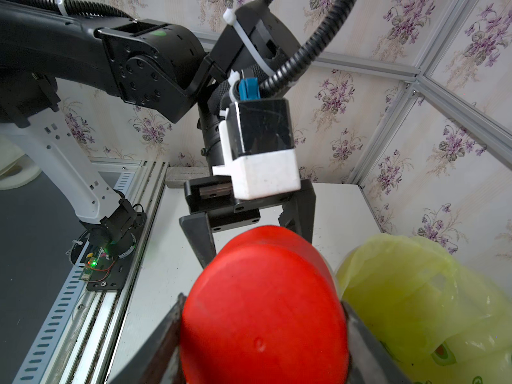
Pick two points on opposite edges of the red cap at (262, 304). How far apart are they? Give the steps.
Real span ≈ 5.6 cm
Edge pixels: (185, 304), (340, 304)
Apparent span = 340 - 185 = 155 px
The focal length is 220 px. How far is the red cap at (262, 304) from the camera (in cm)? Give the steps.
Distance = focal length * real span / apparent span = 220 * 5.6 / 155 = 7.9 cm
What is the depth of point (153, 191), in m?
0.670
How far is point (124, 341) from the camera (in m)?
0.420
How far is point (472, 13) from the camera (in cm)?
50.3
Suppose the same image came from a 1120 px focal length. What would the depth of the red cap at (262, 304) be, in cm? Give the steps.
Distance = focal length * real span / apparent span = 1120 * 5.6 / 155 = 40.5 cm
